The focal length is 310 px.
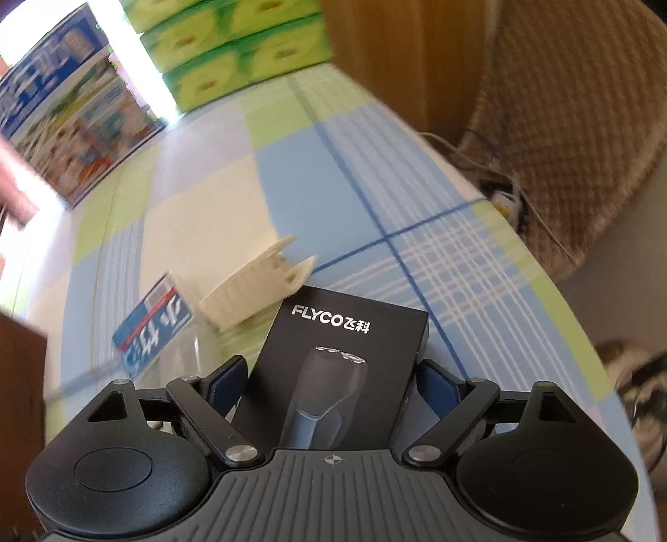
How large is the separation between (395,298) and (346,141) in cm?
17.2

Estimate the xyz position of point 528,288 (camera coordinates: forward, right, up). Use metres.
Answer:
(0.188, 0.137, -0.001)

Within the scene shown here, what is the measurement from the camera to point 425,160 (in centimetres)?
25.3

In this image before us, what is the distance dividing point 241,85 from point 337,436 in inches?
18.56

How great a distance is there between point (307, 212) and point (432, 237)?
103mm

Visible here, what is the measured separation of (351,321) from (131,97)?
46.8 cm

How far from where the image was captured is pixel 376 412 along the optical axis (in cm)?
12.0

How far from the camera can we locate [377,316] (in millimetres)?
137

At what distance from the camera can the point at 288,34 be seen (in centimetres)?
32.3

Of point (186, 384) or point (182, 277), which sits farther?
point (182, 277)

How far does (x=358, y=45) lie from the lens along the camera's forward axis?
18.40 inches

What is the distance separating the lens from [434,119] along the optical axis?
0.685 m

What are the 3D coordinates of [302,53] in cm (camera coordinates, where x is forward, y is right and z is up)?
(35.3, -4.4, 33.7)

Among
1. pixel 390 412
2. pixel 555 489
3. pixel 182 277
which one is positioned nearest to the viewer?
pixel 555 489

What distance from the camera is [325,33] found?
0.329 meters

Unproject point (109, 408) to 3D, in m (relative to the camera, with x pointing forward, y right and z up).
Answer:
(0.067, -0.064, -0.035)

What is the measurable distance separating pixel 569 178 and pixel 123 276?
2.444 ft

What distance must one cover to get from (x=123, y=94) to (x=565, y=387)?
0.599 metres

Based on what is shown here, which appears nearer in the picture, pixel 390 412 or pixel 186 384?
pixel 186 384

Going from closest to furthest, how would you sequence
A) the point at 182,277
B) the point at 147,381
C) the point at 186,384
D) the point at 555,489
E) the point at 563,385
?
the point at 555,489 → the point at 186,384 → the point at 563,385 → the point at 147,381 → the point at 182,277

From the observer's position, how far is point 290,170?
280mm

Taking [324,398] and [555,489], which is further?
[324,398]

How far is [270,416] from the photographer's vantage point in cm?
12.6
